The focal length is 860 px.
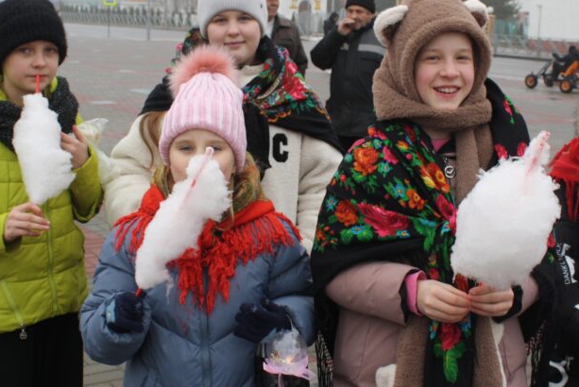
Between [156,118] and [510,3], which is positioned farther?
[510,3]

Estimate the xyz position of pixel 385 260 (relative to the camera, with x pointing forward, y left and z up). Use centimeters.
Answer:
(233, -26, -18)

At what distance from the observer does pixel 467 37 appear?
7.88ft

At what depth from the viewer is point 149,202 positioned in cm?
249

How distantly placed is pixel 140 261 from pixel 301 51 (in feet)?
19.6

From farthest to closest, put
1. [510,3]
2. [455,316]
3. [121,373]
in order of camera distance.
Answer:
[510,3] → [121,373] → [455,316]

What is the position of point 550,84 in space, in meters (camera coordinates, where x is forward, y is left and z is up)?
(25.09, -7.58, 3.17)

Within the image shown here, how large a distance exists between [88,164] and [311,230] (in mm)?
827

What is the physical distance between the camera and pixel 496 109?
8.11 ft

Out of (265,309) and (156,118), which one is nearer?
(265,309)

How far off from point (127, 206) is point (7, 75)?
0.59 metres

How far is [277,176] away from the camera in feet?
10.5

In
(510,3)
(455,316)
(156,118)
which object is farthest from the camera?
(510,3)

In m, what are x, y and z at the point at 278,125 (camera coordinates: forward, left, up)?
(3.21, 0.04, 0.25)

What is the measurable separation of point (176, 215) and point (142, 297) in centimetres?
29

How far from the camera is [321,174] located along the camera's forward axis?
3310 millimetres

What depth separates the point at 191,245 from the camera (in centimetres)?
216

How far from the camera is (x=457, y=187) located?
235 cm

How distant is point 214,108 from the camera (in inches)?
94.3

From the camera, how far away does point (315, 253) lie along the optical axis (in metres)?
2.43

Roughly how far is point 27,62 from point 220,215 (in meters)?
0.99

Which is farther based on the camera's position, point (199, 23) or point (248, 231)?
point (199, 23)

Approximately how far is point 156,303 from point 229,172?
42 centimetres
